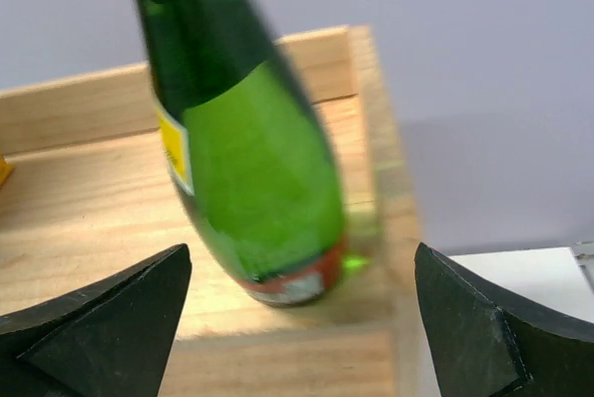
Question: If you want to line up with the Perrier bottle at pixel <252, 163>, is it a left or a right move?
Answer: left

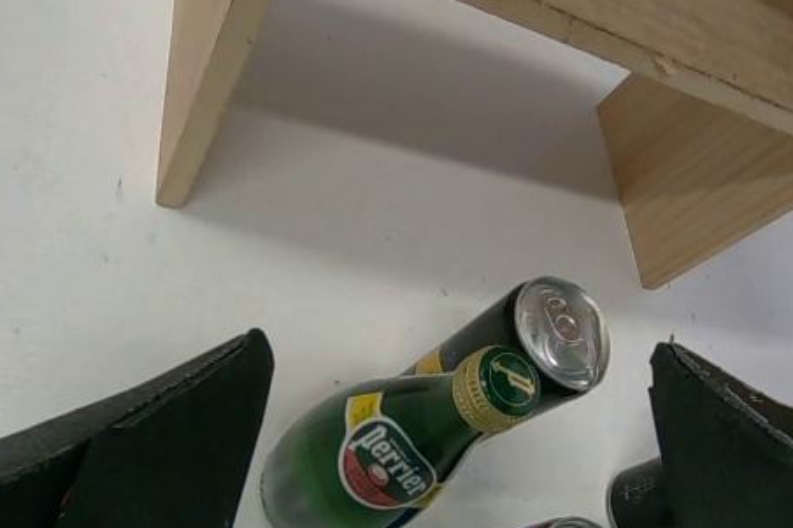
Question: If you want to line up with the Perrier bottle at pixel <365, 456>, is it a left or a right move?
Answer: left

